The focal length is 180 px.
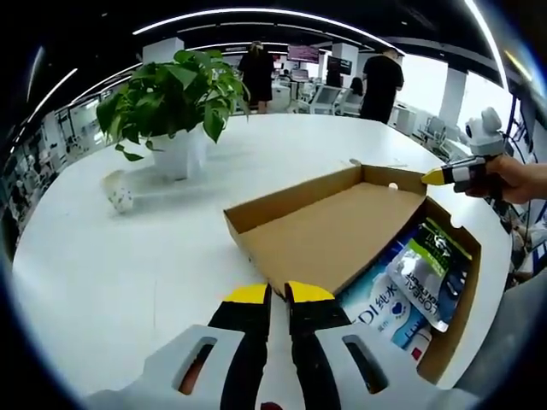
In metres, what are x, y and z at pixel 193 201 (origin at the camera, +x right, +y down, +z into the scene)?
(-0.176, -0.006, 0.340)

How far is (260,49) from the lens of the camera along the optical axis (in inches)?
73.54

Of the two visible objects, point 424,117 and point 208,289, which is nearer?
point 208,289

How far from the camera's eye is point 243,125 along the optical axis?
0.730 m

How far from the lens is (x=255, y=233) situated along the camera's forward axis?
23.1cm

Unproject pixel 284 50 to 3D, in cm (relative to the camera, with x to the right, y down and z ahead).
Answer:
(14.4, -518.6, 448.9)

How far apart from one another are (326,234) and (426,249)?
15.1cm

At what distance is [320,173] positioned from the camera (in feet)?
1.434

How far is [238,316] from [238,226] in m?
0.166

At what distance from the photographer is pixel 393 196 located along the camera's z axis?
0.889 feet

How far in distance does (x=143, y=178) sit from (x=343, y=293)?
0.540 m

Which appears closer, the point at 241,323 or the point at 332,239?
the point at 241,323

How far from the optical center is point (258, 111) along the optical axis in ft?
8.478

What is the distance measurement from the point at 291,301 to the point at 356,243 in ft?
0.408

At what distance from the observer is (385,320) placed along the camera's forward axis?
0.148 metres

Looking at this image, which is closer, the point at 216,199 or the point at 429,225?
the point at 429,225

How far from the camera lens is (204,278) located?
22.0 cm
